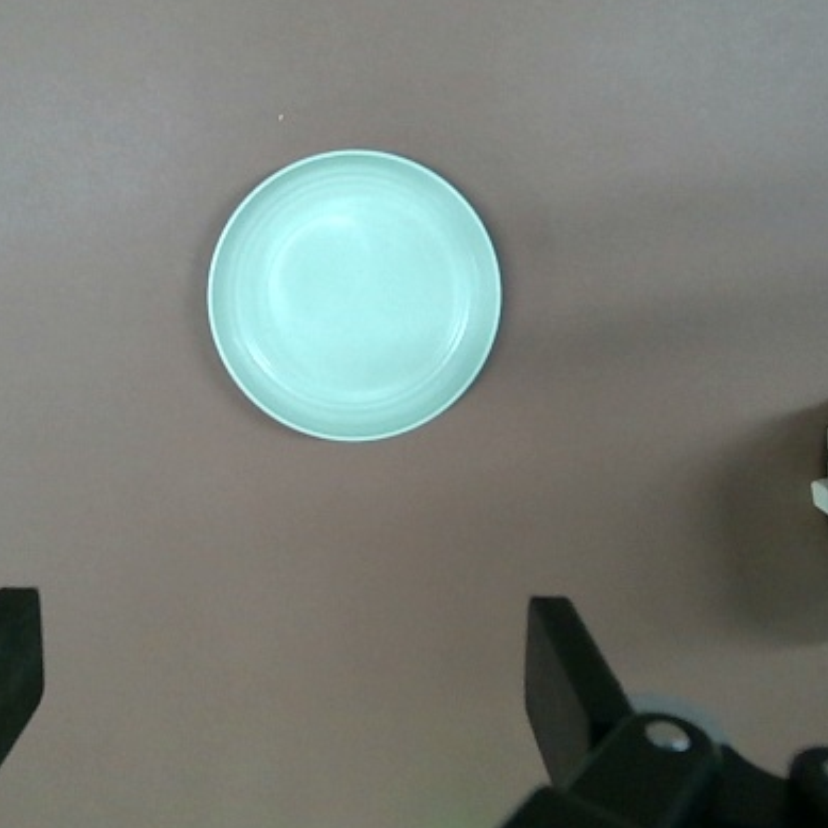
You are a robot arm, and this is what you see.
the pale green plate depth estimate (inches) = 21.7
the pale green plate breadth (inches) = 7.4
